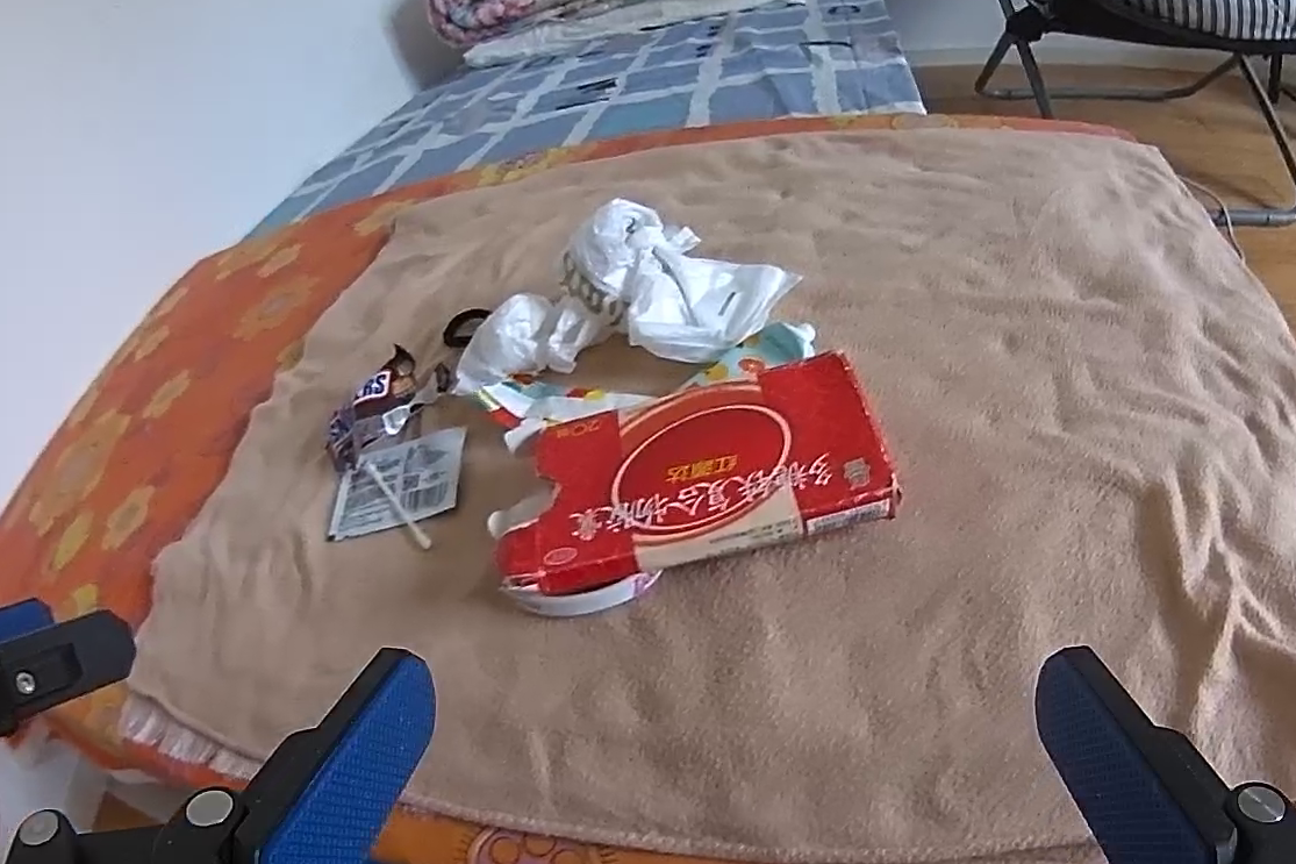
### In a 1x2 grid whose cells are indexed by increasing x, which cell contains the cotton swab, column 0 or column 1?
column 0

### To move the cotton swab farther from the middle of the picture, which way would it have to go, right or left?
left

